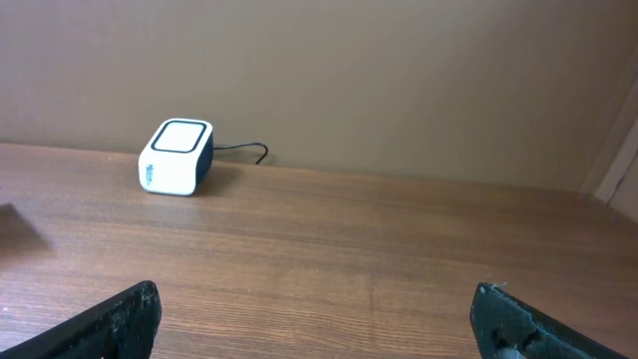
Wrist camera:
Compute the distance along the gripper's forward axis from the finger tips to the white barcode scanner located at 175,158.
1: 38.2 cm
2: 16.9 cm
3: 11.2 cm
4: 25.4 cm

1: 38.2 cm

Horizontally speaking, is the white barcode scanner located at 175,158 right of the tool tip?
1: Yes
2: No

2: No

